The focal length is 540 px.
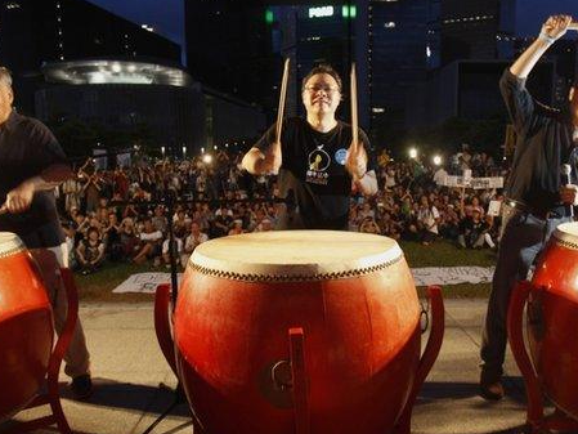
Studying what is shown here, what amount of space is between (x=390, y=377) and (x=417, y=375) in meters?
0.29

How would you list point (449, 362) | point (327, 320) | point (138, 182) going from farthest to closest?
1. point (138, 182)
2. point (449, 362)
3. point (327, 320)

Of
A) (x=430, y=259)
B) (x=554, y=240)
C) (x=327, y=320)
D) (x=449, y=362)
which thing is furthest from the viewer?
(x=430, y=259)

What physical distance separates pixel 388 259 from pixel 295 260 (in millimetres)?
387

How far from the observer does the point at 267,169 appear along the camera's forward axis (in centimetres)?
309

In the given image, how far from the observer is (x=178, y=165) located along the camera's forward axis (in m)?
30.0

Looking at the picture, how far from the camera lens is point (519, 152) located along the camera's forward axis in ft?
9.91

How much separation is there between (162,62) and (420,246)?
246 feet

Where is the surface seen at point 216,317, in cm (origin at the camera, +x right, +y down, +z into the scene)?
(-26, 36, 196)

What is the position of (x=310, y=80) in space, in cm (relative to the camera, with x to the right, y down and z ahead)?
(13, -80, 314)

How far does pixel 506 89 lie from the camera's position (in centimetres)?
289

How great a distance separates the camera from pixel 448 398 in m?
3.14

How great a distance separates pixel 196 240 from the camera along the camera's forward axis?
883cm

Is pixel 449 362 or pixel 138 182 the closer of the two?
pixel 449 362

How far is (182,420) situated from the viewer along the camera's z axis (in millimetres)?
2983

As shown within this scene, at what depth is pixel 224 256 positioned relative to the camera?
6.72ft

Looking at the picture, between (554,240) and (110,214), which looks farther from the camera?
(110,214)

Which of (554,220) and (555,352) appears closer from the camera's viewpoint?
(555,352)

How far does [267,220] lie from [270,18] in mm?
5053

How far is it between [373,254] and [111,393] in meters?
2.15

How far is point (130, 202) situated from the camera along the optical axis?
10.3 feet

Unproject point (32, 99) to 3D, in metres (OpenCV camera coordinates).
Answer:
(-36.59, -16.75, 77.86)

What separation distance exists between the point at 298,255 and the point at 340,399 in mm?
541
